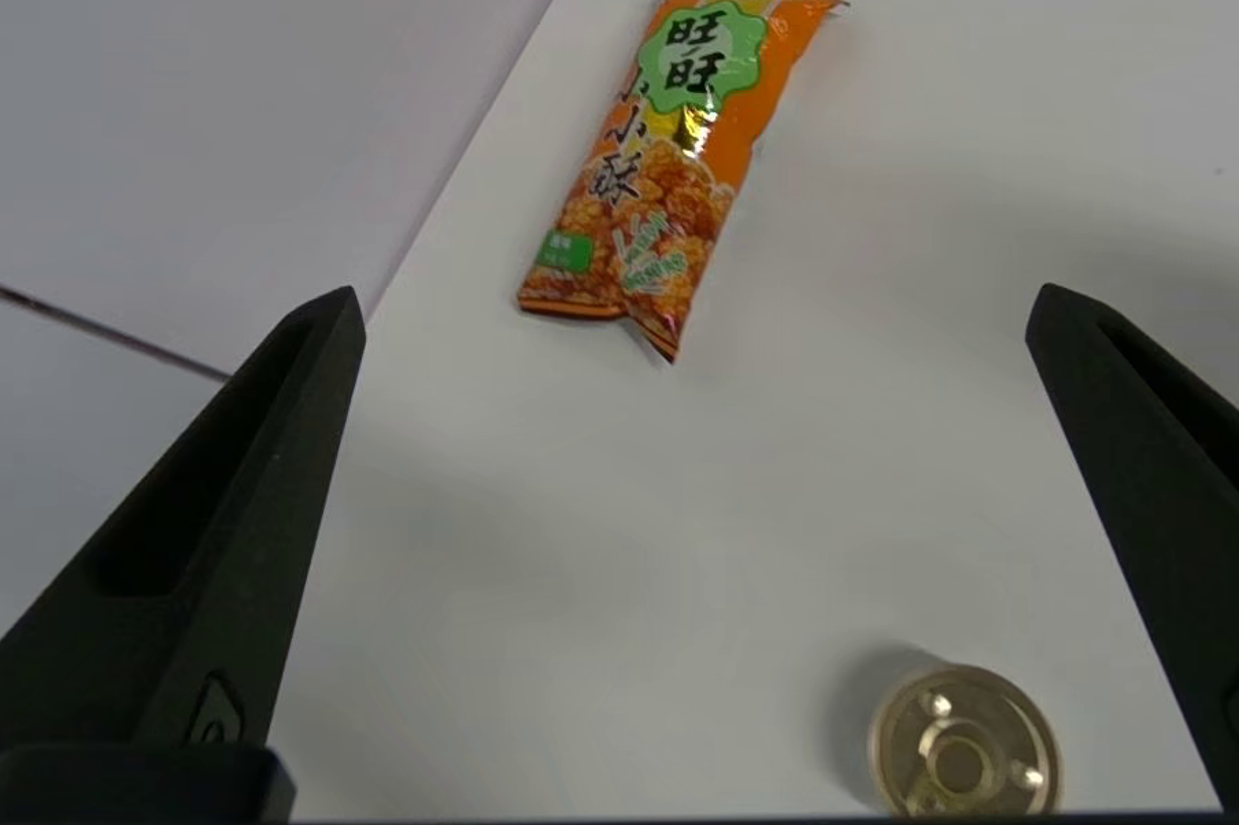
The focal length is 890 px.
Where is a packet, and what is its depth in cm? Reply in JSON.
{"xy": [636, 228], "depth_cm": 42.1}
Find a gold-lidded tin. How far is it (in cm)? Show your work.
Location: (965, 755)
Opposite edges: (870, 741), (1052, 739)
Apparent size = sqrt((1052 - 870)^2 + (741 - 739)^2) = 182 px
Physical size: about 6.3 cm
Distance = focal length * physical size / apparent size = 890 * 6.3 / 182 = 30.8 cm
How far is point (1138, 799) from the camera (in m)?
0.325
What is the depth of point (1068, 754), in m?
0.336
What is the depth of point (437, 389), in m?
0.487
